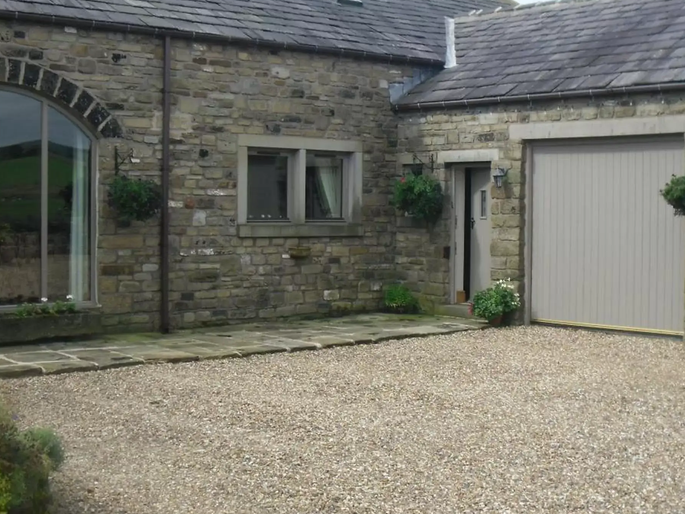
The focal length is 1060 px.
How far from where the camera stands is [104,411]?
8086 mm

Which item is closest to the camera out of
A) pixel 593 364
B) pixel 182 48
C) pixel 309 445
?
pixel 309 445

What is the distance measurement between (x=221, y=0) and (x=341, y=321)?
450 centimetres

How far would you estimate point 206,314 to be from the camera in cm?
1305

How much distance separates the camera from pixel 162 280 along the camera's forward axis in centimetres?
1267

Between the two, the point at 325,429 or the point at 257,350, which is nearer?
the point at 325,429

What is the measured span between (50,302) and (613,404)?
21.1 feet

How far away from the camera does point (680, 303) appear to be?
1186 centimetres

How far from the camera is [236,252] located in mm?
13296

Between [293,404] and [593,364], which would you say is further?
[593,364]

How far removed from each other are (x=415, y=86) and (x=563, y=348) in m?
5.11

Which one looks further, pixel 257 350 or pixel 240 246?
pixel 240 246

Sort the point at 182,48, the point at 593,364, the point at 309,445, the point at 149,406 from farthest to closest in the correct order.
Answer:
the point at 182,48
the point at 593,364
the point at 149,406
the point at 309,445

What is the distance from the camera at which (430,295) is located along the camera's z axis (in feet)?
47.8

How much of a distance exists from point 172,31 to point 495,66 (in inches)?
180

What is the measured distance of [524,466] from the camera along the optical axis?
6527mm

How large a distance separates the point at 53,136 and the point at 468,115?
5.31m

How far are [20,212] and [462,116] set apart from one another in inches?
227

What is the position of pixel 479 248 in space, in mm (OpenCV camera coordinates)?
(1850, -114, 14228)

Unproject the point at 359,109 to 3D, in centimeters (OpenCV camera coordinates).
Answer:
(23, -203, 1445)

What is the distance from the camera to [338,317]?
14153 mm

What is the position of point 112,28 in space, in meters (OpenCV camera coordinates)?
(-2.61, -2.60, 12.06)

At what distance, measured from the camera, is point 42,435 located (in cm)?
551
